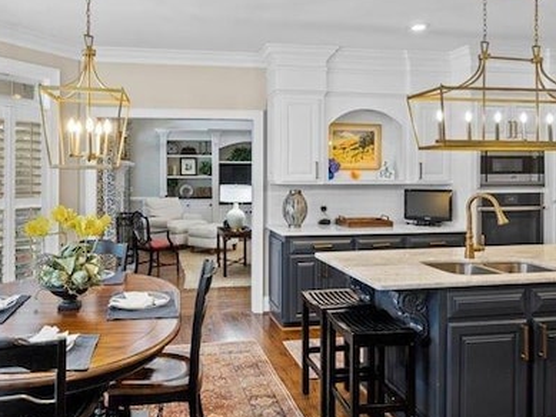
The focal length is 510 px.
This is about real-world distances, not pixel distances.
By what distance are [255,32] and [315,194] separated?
185 centimetres

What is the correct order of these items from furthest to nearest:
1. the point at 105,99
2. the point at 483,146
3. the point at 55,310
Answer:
the point at 105,99, the point at 483,146, the point at 55,310

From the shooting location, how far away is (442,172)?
5459mm

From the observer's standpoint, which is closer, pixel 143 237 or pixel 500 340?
pixel 500 340

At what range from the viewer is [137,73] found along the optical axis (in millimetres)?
4896

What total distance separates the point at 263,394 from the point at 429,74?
365 centimetres

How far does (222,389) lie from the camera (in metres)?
3.49

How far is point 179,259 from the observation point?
7994 millimetres

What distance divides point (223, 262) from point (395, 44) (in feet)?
12.9

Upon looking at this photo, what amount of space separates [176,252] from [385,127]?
12.4 feet

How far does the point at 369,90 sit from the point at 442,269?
2512mm

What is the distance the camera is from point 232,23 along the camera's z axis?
13.2ft

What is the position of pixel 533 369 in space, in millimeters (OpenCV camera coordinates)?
(1323, 825, 2855)

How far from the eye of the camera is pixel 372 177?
5514 millimetres

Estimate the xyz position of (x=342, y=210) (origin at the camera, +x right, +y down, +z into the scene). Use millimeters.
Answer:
(668, 8, 5463)

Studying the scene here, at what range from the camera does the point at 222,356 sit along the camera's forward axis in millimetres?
4066

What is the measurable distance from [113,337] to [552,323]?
225 centimetres

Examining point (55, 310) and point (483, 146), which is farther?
point (483, 146)

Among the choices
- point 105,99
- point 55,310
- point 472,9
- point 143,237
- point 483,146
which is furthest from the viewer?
point 143,237

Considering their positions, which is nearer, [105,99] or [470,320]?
[470,320]

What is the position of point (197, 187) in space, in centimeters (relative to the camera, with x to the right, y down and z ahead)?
(-164, -44, 1021)

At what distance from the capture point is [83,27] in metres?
4.07

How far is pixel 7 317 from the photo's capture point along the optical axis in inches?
90.7
